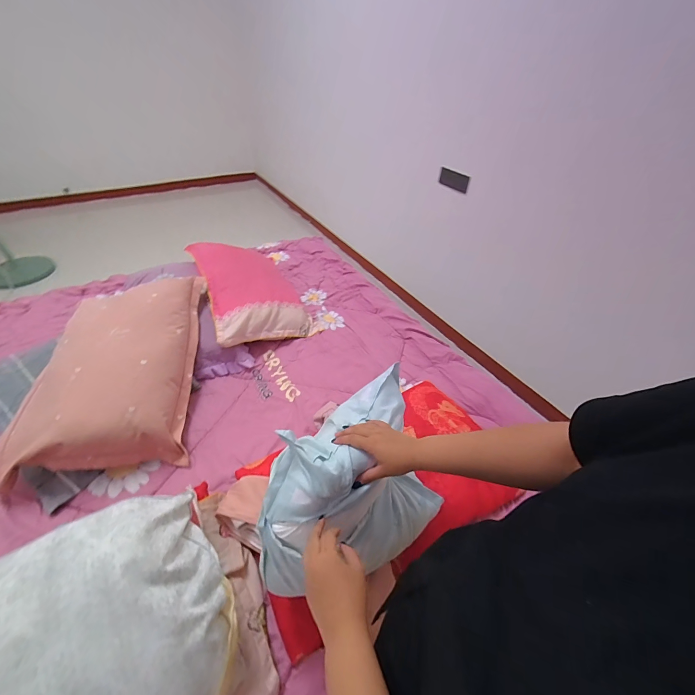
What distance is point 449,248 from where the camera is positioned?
73.33 inches

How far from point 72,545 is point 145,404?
377 millimetres

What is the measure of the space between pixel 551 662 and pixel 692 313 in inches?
39.88

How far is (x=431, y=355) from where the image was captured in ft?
3.69

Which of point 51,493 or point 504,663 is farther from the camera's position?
point 51,493

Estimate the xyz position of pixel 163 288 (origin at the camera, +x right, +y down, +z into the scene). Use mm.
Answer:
(-582, -188, 1012)

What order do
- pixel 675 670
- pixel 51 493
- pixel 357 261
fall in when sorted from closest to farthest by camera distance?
1. pixel 675 670
2. pixel 51 493
3. pixel 357 261

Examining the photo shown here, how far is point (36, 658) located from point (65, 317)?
1240 mm

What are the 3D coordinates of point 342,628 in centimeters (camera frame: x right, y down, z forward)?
(-0.5, 30.2, 34.4)

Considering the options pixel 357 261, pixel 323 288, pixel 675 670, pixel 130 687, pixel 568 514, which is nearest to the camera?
pixel 675 670

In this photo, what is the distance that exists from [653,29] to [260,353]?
42.87 inches

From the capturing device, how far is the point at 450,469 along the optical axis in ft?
1.50

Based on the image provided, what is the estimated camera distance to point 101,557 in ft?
1.58

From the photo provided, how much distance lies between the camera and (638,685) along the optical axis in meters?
0.23

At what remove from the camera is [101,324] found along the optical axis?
0.91 meters

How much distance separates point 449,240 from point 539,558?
1761 millimetres

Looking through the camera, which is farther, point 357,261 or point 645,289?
point 357,261

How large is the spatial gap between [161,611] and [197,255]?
1170 millimetres

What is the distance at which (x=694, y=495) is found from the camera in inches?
10.63

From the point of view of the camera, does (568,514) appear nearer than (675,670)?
No

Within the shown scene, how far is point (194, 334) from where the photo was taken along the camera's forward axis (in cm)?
103.0

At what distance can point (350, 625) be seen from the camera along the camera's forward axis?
0.35m

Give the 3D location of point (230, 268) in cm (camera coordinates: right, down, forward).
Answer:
(-46.2, -31.2, 126.1)
